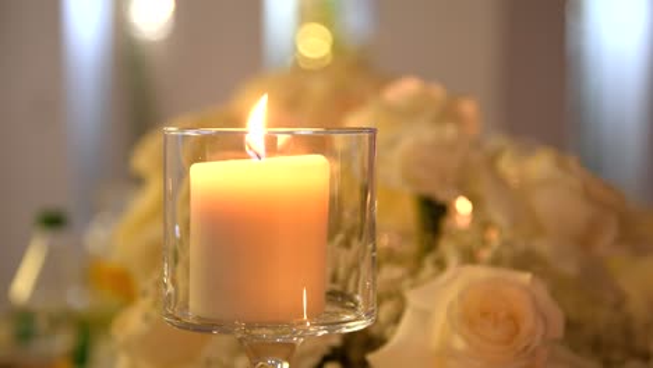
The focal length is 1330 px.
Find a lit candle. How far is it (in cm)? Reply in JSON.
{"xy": [258, 234], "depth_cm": 65.5}
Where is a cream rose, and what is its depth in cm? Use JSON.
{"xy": [420, 135], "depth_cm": 88.3}
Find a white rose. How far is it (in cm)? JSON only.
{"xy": [563, 191], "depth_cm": 86.6}
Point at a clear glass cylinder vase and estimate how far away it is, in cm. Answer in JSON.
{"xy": [269, 232], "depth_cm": 65.5}
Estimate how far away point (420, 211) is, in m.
0.941
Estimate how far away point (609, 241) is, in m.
0.867
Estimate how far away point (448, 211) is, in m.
0.932
